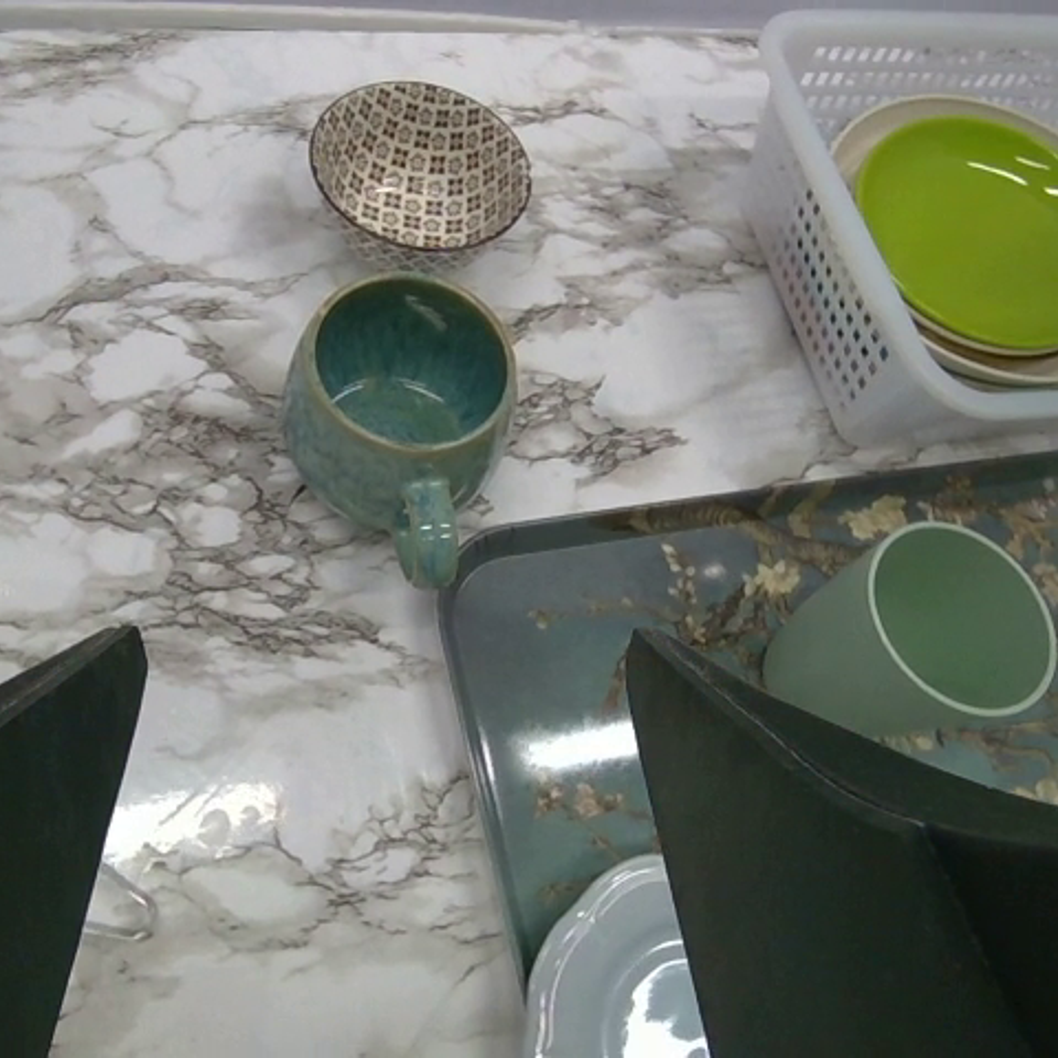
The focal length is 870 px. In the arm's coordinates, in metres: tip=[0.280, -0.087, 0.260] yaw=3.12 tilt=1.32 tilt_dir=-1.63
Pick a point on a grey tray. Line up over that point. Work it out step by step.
Grey tray: at (543, 605)
Spot straight below the gripper: (312, 828)
Offset right in the picture ≈ 0.106 m
Offset up in the picture ≈ 0.105 m
Picture right, in the arm's axes = (cos(yaw), sin(yaw)) = (cos(3.12), sin(3.12)) = (-1.000, 0.022)
Picture up, in the arm's axes = (-sin(yaw), cos(yaw)) = (-0.022, -1.000)
Move = offset right × picture right + offset up × picture up = 0.106 × (-1.000, 0.022) + 0.105 × (-0.022, -1.000) = (-0.108, -0.103) m
Goal = tip + move = (0.280, -0.087) + (-0.108, -0.103) = (0.172, -0.190) m
Distance to move = √((-0.108)² + (-0.103)²) = 0.149 m
Lined up to begin with (within 0.02 m)? 0.149 ≥ 0.02, so no
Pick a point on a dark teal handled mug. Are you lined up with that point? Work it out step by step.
Dark teal handled mug: at (402, 380)
Spot straight below the gripper: (312, 828)
Offset right in the picture ≈ 0.033 m
Offset up in the picture ≈ 0.220 m
Picture right, in the arm's axes = (cos(yaw), sin(yaw)) = (cos(3.12), sin(3.12)) = (-1.000, 0.022)
Picture up, in the arm's axes = (-sin(yaw), cos(yaw)) = (-0.022, -1.000)
Move = offset right × picture right + offset up × picture up = 0.033 × (-1.000, 0.022) + 0.220 × (-0.022, -1.000) = (-0.038, -0.219) m
Goal = tip + move = (0.280, -0.087) + (-0.038, -0.219) = (0.242, -0.306) m
Distance to move = √((-0.038)² + (-0.219)²) = 0.222 m
Lined up (within 0.02 m)? 0.222 ≥ 0.02, so no
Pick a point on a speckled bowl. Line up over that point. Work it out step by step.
Speckled bowl: at (422, 170)
Spot straight below the gripper: (312, 828)
Offset right in the picture ≈ 0.042 m
Offset up in the picture ≈ 0.359 m
Picture right, in the arm's axes = (cos(yaw), sin(yaw)) = (cos(3.12), sin(3.12)) = (-1.000, 0.022)
Picture up, in the arm's axes = (-sin(yaw), cos(yaw)) = (-0.022, -1.000)
Move = offset right × picture right + offset up × picture up = 0.042 × (-1.000, 0.022) + 0.359 × (-0.022, -1.000) = (-0.050, -0.358) m
Goal = tip + move = (0.280, -0.087) + (-0.050, -0.358) = (0.230, -0.445) m
Distance to move = √((-0.050)² + (-0.358)²) = 0.361 m
Lined up to begin with (within 0.02 m)? 0.361 ≥ 0.02, so no
